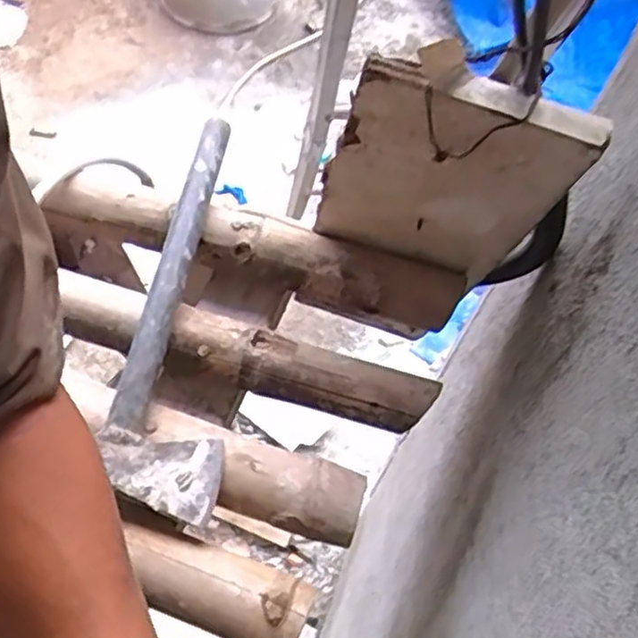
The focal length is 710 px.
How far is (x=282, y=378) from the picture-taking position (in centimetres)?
47.3

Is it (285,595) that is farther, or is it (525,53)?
(285,595)

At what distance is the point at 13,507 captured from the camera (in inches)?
11.91

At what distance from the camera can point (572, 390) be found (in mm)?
380

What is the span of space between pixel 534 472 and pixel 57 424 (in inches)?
10.13

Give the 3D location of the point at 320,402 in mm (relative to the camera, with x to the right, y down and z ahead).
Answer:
(1, 56, 480)

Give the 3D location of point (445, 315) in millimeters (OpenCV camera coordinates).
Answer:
(90, -2, 506)

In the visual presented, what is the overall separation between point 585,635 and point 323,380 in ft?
0.78

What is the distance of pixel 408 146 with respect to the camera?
16.01 inches

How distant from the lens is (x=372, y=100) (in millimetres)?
384

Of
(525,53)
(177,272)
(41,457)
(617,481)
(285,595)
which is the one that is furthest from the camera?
(177,272)

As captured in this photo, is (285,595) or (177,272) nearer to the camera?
(285,595)

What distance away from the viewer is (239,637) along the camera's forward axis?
15.87 inches

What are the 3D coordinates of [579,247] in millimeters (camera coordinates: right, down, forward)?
(167, -46, 460)

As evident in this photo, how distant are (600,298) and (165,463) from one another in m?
0.26

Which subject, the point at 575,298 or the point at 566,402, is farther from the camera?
the point at 575,298

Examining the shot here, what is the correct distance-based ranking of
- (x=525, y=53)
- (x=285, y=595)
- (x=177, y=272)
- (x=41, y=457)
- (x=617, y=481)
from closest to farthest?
(x=617, y=481) → (x=41, y=457) → (x=525, y=53) → (x=285, y=595) → (x=177, y=272)

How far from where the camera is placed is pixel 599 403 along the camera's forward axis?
0.33 meters

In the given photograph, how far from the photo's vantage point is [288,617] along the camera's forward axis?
39.9cm

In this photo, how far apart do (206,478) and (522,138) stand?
26.3 centimetres

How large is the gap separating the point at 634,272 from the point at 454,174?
0.409ft

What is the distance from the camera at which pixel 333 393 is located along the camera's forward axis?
471 mm

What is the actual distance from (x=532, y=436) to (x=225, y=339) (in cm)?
20.6
